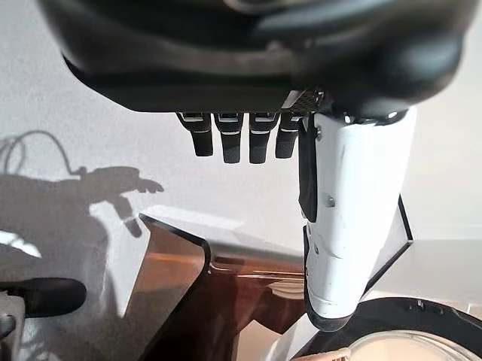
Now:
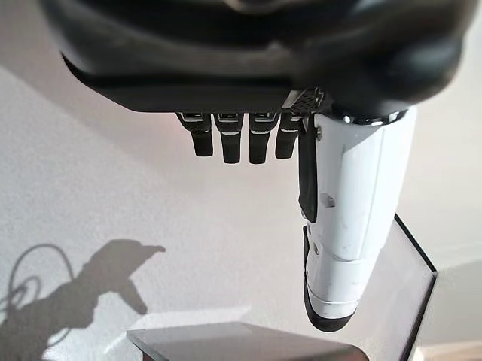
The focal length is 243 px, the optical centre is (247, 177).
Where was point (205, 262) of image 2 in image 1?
[212, 176]
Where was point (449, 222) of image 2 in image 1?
[444, 200]
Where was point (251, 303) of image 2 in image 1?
[244, 220]
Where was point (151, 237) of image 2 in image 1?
[168, 141]
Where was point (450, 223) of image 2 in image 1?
[445, 202]
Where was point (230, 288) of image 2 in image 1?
[229, 203]
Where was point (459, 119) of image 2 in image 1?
out of view
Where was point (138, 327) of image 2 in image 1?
[148, 212]
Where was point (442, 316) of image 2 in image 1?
[403, 274]
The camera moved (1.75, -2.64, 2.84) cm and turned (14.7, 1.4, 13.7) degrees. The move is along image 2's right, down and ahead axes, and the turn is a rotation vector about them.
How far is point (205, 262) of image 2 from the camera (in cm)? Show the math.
Same point in image 1: (212, 176)
Lens distortion: small
With the camera's turn undone = (212, 176) rotated by (-14.7, -1.4, -13.7) degrees = (213, 249)
Disparity in y = 249 - 262 = -13 px
Pixels from centre = 249 - 177 = 72 px
Depth = (focal length * move down - pixels from centre * move ahead) / disparity = (243 * (-2.64) - 72 * 2.84) / (-13) = (-641.52 - 204.48) / (-13) = -846 / (-13) = 65.1 cm
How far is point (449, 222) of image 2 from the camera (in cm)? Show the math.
Same point in image 1: (444, 200)
Lens distortion: small
With the camera's turn undone = (444, 200) rotated by (-14.7, -1.4, -13.7) degrees = (448, 215)
Disparity in y = 215 - 222 = -7 px, too small to triangulate
Estimated depth ≈ 119.5 cm
